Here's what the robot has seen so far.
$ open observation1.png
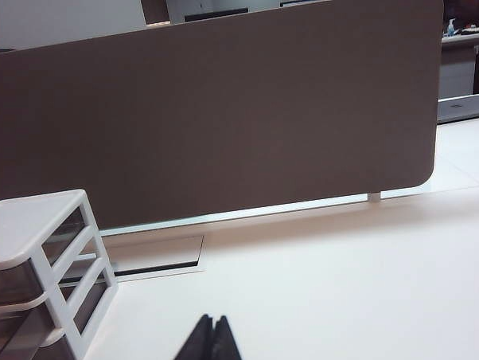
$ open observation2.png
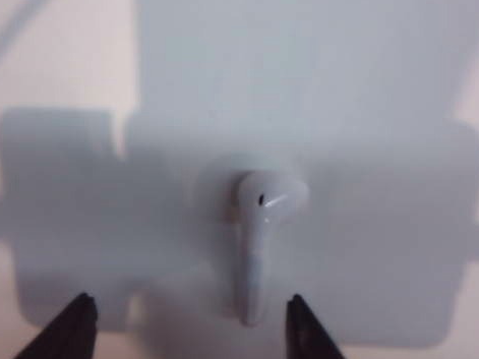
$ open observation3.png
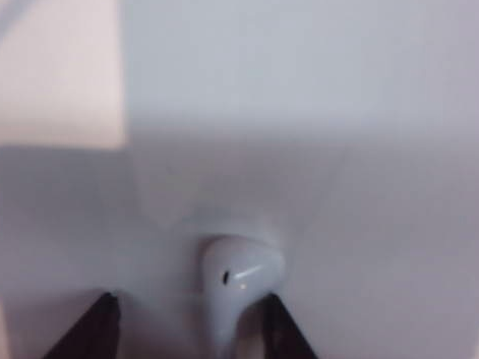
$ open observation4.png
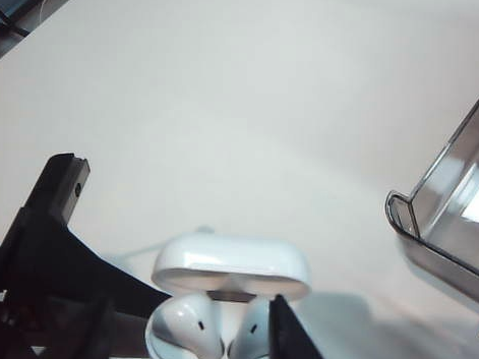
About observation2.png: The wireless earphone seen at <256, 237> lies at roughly 0.124m from the camera.
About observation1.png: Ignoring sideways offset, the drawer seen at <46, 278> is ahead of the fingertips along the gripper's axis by 0.206m.
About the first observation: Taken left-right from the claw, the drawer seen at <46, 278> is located 0.206m left.
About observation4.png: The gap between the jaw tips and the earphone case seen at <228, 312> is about 0.035m.
